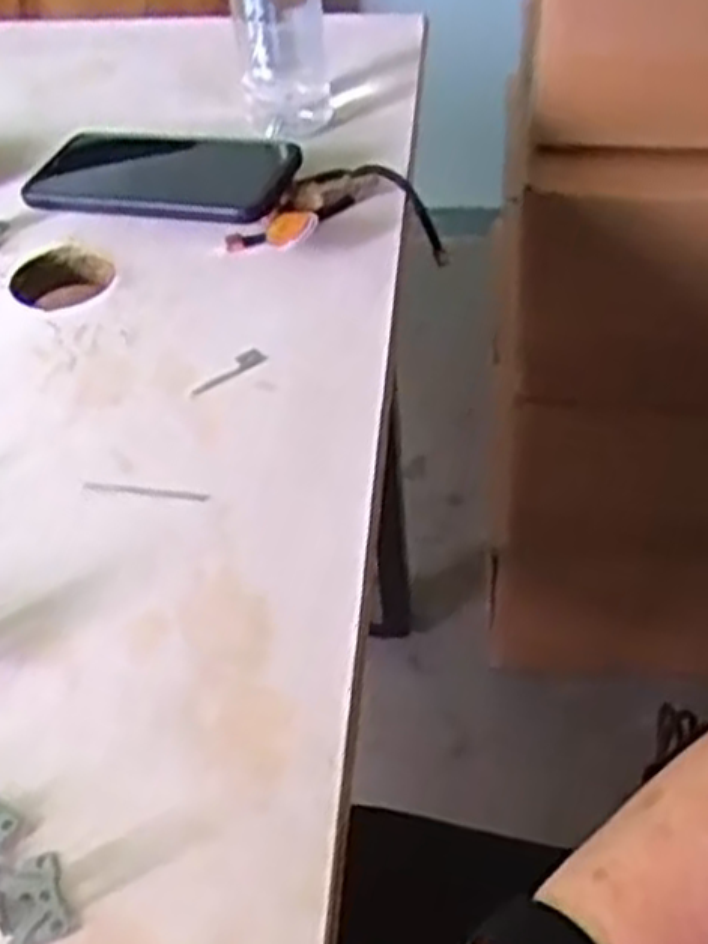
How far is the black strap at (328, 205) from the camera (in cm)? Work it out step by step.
Opposite edges: (225, 238), (447, 253)
Real size ≈ 13.2 cm
Size in the image = √((447 - 225)² + (253 - 238)²) = 223 px
Focal length ≈ 1120 px
Depth = focal length · real size / size in the image = 1120 · 13.2 / 223 = 66.3 cm
